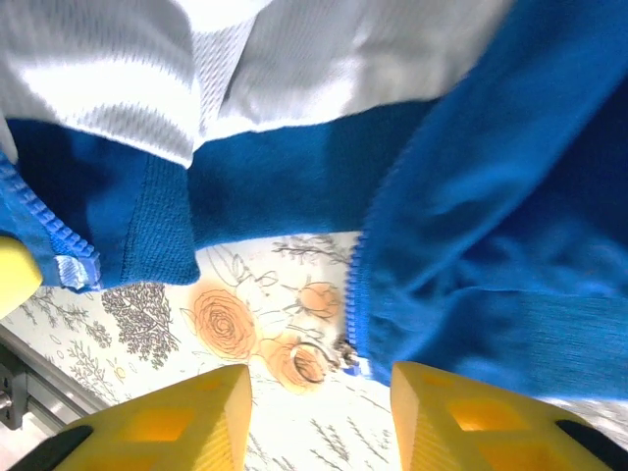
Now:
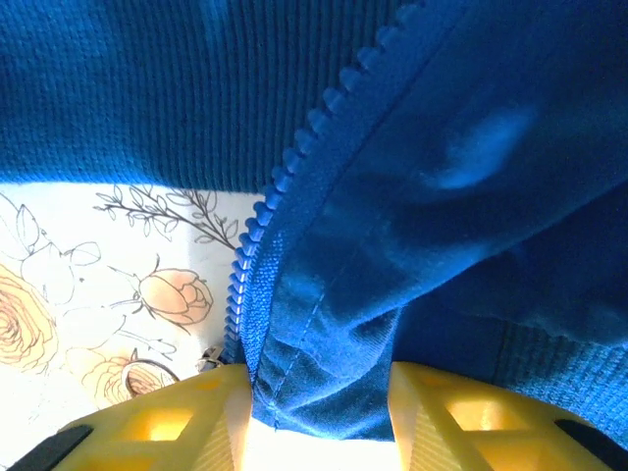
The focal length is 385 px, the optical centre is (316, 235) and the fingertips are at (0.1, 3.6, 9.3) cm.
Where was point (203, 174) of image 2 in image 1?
[330, 224]
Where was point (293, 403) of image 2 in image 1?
[392, 360]
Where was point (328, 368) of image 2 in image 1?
[408, 326]
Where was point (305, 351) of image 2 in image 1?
[392, 320]
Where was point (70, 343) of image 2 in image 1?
[261, 336]
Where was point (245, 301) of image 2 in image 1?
[356, 296]
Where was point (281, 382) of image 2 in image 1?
[382, 347]
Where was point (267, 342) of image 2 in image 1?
[370, 321]
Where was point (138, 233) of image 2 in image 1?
[297, 263]
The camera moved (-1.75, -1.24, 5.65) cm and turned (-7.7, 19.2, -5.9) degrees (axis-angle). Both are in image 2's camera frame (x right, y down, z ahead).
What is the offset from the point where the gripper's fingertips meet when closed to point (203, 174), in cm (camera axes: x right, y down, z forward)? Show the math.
In image 1: (330, 224)
Lens distortion: small
Corrected for the turn = (330, 224) rotated by (7.7, -19.2, 5.9) degrees = (201, 164)
Shift in y = 164 − 174 = -10 px
Pixels from centre = 164 − 235 = -71 px
Depth = (focal length × move down − pixels from centre × move ahead) ÷ shift = (385 × (-1.24) − (-71) × 5.65) ÷ (-10) = (-477.4 − (-401.15)) ÷ (-10) = -76.25 ÷ (-10) = 7.6 cm
Right of the camera = (x − centre x) × depth ÷ focal length = (203 − 316) × 7.6 ÷ 385 = -2.2 cm
Down from the camera = (y − centre y) × depth ÷ focal length = (174 − 235) × 7.6 ÷ 385 = -1.2 cm
From the fingertips = (right, down, depth) − fingertips = (-2.2, -1.2, 7.6) − (0.1, 3.6, 9.3) = (-2.3, -4.8, -1.7) cm
Would closing now pinch that exact spot? no
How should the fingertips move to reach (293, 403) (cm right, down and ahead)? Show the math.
In image 1: (392, 360)
Lens distortion: small
Corrected for the turn = (392, 360) rotated by (7.7, -19.2, 5.9) degrees = (251, 304)
Shift in y = 304 − 403 = -99 px
Pixels from centre = 304 − 235 = 69 px
Depth = (focal length × move down − pixels from centre × move ahead) ÷ shift = (385 × (-1.24) − 69 × 5.65) ÷ (-99) = (-477.4 − 389.85) ÷ (-99) = -867.25 ÷ (-99) = 8.8 cm
Right of the camera = (x − centre x) × depth ÷ focal length = (293 − 316) × 8.8 ÷ 385 = -0.5 cm
Down from the camera = (y − centre y) × depth ÷ focal length = (403 − 235) × 8.8 ÷ 385 = 3.8 cm
From the fingertips = (right, down, depth) − fingertips = (-0.5, 3.8, 8.8) − (0.1, 3.6, 9.3) = (-0.6, 0.2, -0.5) cm
Would closing now pinch that exact spot? yes
